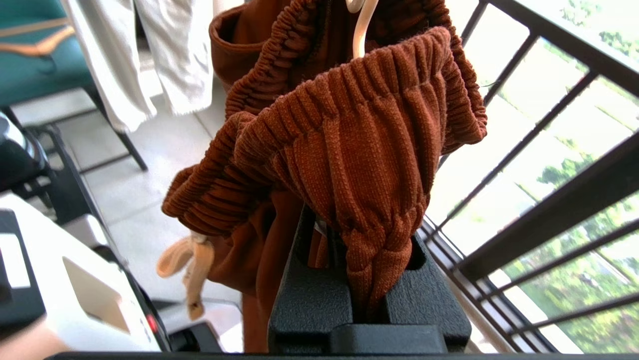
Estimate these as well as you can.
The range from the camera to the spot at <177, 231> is 1356 millimetres.
